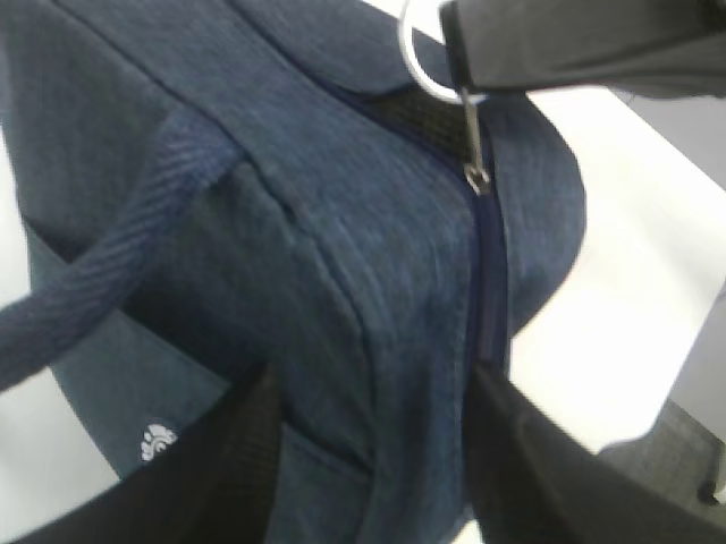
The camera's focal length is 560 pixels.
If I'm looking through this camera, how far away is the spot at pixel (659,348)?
46.1cm
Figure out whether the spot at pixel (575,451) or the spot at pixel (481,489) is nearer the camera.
The spot at pixel (575,451)
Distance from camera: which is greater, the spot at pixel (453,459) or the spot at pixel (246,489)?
The spot at pixel (453,459)
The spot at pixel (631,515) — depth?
6.6cm
